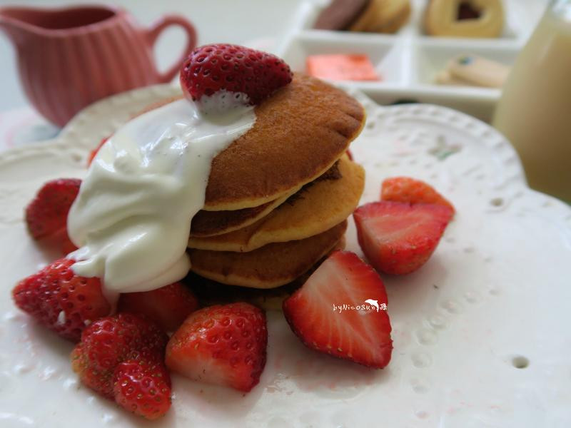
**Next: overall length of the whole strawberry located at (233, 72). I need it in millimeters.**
36 mm

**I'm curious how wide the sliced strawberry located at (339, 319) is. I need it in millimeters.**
30 mm

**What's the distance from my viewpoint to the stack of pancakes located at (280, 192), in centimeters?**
23.3 cm

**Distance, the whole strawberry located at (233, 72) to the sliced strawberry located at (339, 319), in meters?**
0.086 m

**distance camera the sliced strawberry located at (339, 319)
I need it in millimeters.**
229 mm

